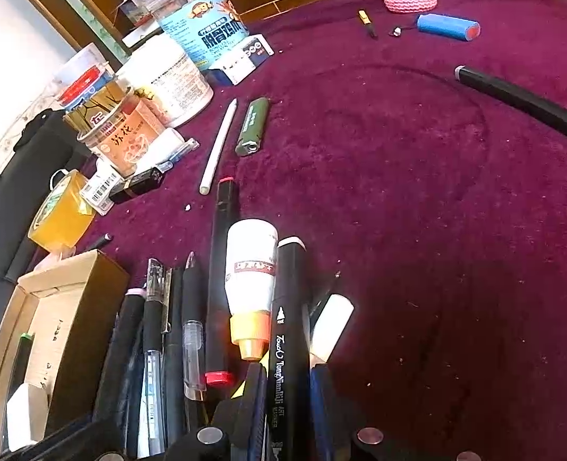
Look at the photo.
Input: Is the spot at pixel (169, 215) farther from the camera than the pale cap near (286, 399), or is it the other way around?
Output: The spot at pixel (169, 215)
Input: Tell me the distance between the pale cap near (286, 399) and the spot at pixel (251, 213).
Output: 134 mm
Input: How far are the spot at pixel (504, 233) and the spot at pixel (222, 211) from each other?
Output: 169 mm
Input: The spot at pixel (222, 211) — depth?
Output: 212 mm
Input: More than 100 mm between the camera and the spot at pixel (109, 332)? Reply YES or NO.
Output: YES
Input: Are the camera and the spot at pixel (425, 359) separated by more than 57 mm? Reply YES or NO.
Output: YES
